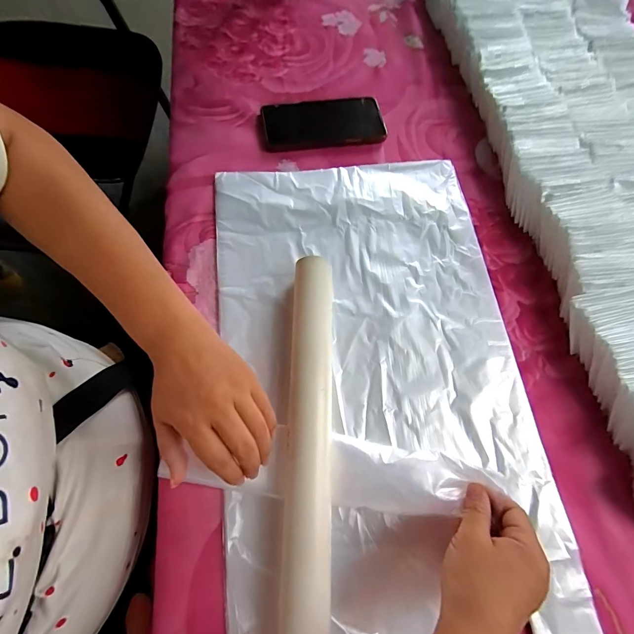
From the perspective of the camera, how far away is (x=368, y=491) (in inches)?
11.36

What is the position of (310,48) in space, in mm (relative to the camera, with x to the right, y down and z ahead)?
(-10, -413, 507)

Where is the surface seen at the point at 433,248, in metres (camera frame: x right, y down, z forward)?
(0.140, -0.083, 0.396)

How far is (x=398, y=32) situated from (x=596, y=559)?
709 millimetres

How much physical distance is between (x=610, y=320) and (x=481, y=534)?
252 millimetres

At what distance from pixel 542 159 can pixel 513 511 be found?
15.07 inches

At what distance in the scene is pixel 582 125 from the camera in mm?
414

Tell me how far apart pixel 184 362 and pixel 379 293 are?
0.218 metres

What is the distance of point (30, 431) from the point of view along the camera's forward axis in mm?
213

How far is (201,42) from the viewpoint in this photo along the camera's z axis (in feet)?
1.621

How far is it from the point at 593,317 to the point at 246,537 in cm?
40.0

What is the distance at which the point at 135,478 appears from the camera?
31.8 centimetres

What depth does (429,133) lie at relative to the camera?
464 mm

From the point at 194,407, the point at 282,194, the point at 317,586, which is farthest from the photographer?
the point at 282,194

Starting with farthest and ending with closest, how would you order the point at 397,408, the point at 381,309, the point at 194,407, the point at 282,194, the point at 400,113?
the point at 400,113 > the point at 282,194 > the point at 381,309 > the point at 397,408 > the point at 194,407

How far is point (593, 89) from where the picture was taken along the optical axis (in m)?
0.444

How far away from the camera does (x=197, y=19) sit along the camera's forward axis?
511mm

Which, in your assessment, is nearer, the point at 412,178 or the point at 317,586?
the point at 317,586

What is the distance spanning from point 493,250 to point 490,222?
4.0cm

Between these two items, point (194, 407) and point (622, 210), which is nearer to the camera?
point (194, 407)

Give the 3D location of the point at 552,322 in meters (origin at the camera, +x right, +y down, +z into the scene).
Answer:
(0.267, 0.006, 0.374)

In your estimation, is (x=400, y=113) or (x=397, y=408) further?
(x=400, y=113)

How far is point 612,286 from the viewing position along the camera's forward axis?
344 mm
